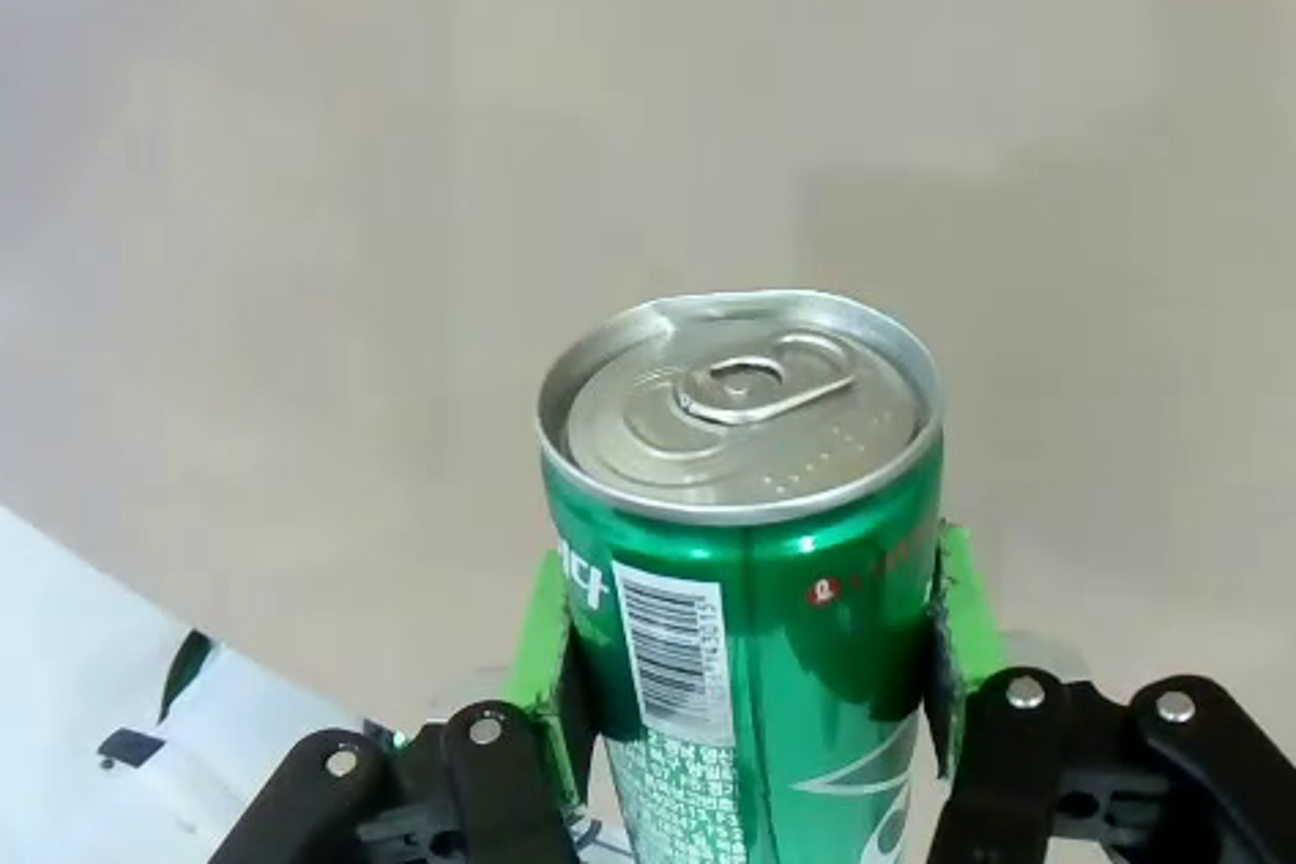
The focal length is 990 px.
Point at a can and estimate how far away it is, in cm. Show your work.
Pixel: (736, 444)
Opposite edges: (570, 601), (928, 601)
Span in pixels = 928 - 570 = 358 px
Real span ~ 4.5 cm
Depth = focal length * real span / span in pixels = 990 * 4.5 / 358 = 12.4 cm
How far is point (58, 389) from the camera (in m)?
0.346
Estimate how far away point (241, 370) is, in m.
0.297
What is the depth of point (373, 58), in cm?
23.9
